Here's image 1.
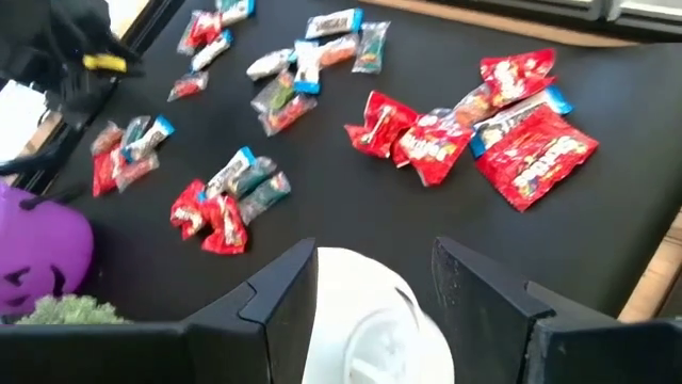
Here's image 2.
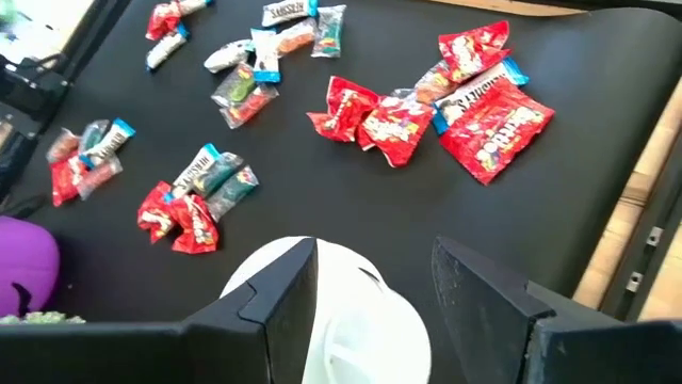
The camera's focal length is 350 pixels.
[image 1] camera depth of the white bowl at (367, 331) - 32.6 cm
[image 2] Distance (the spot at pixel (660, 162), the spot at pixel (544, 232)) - 10.8 cm
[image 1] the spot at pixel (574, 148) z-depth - 28.9 cm
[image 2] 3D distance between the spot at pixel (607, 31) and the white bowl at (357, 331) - 34.9 cm
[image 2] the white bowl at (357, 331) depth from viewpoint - 31.6 cm
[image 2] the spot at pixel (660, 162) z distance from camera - 27.4 cm
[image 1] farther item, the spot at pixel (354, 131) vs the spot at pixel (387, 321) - the spot at pixel (354, 131)
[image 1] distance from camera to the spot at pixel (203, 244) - 43.2 cm
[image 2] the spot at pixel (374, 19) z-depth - 42.0 cm
